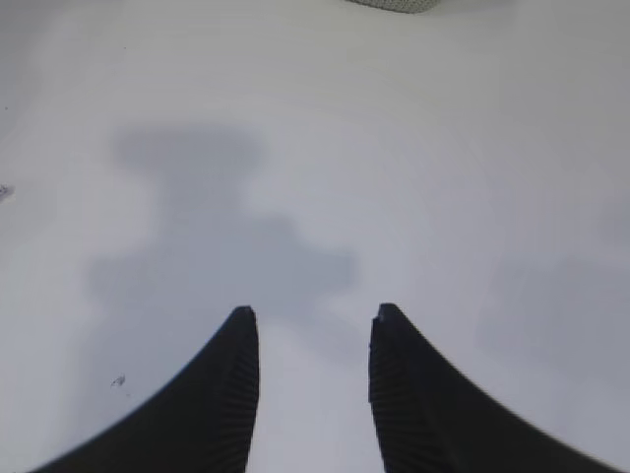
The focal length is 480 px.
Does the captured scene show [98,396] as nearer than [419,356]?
No

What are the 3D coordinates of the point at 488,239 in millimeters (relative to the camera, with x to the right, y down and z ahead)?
(118, 15, 332)

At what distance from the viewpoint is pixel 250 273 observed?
30.8cm

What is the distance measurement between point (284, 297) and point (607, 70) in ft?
1.017

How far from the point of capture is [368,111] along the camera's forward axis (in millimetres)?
351

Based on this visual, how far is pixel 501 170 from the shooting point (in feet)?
1.142

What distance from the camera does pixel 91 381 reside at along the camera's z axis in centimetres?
28.1

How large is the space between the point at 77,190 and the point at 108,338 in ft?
0.317

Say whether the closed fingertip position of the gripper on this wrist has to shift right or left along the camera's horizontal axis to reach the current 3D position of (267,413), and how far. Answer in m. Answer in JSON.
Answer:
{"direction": "left", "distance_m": 0.028}

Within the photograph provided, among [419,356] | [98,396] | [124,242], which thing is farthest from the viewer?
[124,242]

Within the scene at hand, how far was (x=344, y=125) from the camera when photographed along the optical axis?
1.134 feet

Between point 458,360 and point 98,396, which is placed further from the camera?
point 458,360

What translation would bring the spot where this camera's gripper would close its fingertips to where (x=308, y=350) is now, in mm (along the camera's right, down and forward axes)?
(-4, 56, 178)

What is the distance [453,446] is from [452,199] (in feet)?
0.944

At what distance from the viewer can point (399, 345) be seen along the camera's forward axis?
9.4cm

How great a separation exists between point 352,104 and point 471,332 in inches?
6.95

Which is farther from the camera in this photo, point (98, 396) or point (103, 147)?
point (103, 147)

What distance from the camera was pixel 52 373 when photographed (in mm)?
281

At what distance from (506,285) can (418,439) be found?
10.69 inches

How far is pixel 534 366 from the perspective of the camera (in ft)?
1.020

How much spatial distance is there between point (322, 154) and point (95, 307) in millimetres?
175

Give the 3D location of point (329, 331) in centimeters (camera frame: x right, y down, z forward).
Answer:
(0.8, 7.1, 30.3)

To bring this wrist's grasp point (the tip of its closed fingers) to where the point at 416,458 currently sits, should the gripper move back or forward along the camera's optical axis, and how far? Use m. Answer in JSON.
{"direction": "back", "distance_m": 0.043}

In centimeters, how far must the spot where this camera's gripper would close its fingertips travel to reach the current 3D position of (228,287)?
19.2

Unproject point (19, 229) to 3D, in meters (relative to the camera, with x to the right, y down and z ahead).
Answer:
(-0.184, 0.007, 0.301)

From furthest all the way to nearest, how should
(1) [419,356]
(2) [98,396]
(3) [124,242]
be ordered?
(3) [124,242], (2) [98,396], (1) [419,356]

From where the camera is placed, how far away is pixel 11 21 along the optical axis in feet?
1.116
